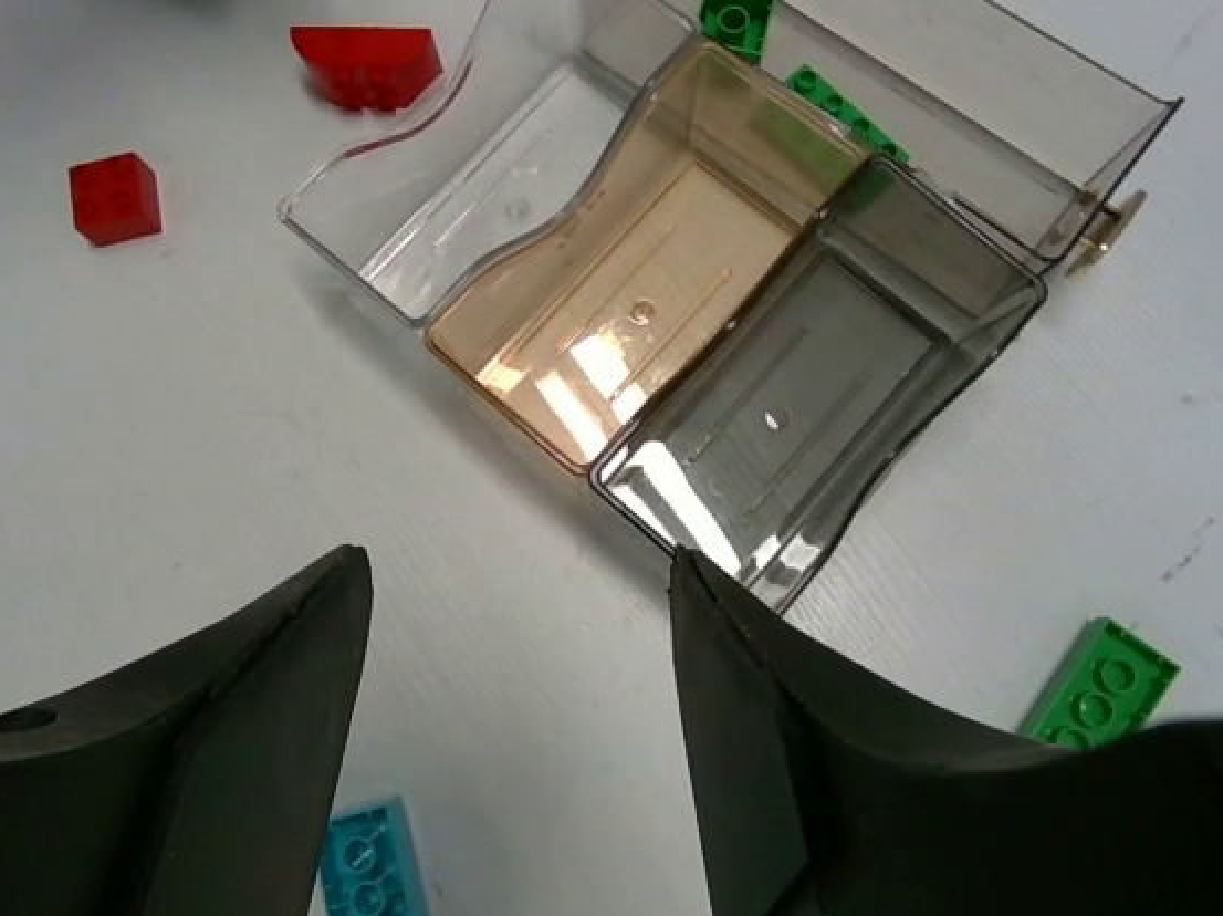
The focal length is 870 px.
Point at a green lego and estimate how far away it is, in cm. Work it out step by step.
Location: (735, 16)
Endpoints: (702, 13), (766, 29)
Size in the image = sqrt((766 - 702)^2 + (29 - 13)^2) = 66 px
Actual size ≈ 2.9 cm
Depth = focal length * actual size / size in the image = 870 * 2.9 / 66 = 38.2 cm
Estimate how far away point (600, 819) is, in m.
0.336
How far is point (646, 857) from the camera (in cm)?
33.2
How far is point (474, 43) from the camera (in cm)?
34.7
